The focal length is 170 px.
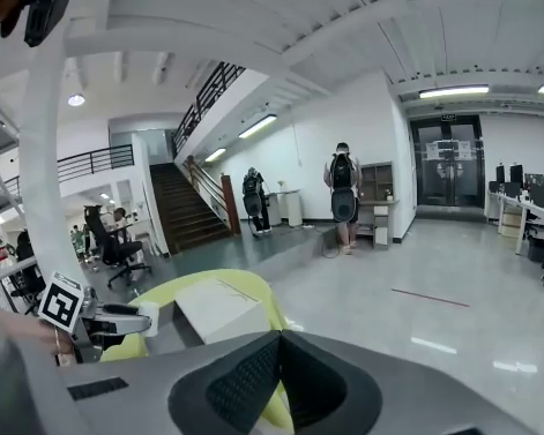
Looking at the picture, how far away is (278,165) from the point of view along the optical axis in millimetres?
4171

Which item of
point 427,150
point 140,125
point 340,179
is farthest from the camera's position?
point 140,125

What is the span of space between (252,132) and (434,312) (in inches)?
172.43

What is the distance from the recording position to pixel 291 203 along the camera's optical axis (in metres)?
3.58

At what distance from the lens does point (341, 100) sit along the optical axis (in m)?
2.75

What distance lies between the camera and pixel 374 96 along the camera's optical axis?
2330 millimetres

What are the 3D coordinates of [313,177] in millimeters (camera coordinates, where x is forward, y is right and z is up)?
(3510, 837, 837)

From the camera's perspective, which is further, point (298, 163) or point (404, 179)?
point (298, 163)

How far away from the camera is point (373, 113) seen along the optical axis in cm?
241.4

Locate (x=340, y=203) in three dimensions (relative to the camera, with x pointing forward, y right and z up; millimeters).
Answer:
(2305, 928, 206)

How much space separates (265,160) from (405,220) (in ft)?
11.45

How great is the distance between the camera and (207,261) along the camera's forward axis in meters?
2.27

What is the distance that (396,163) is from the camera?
2305mm

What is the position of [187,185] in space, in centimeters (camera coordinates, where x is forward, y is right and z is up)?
(507.9, -253.7, 102.0)

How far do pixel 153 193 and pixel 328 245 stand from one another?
10.343 feet

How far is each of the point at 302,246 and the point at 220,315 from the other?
2141 mm

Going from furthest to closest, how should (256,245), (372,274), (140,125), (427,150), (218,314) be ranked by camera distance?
(140,125), (427,150), (256,245), (372,274), (218,314)

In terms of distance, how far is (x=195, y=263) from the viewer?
2242 millimetres

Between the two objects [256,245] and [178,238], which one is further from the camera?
[178,238]

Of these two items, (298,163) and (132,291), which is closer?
(132,291)

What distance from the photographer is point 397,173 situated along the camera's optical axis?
231.1 centimetres

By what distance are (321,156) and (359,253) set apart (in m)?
1.97

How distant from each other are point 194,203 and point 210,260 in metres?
2.54
